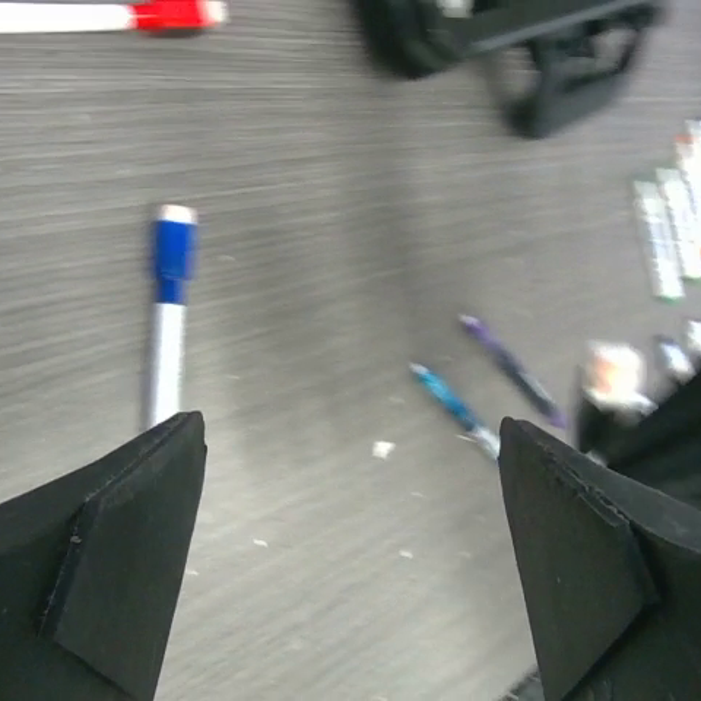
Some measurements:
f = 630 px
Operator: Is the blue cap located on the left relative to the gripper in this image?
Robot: yes
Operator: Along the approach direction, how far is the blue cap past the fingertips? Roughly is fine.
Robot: approx. 0.12 m
